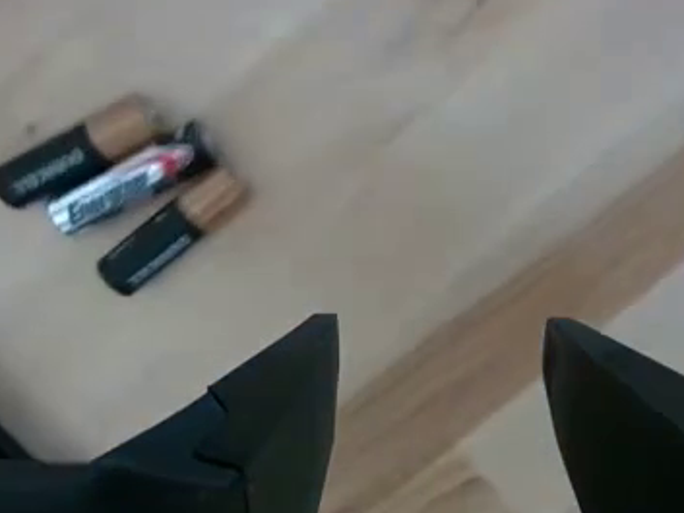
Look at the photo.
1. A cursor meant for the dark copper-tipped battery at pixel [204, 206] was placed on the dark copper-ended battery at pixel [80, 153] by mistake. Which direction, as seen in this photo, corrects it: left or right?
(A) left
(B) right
B
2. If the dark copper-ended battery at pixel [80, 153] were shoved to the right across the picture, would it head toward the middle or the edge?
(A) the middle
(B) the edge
A
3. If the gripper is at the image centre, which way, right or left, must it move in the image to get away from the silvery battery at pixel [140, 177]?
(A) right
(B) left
A
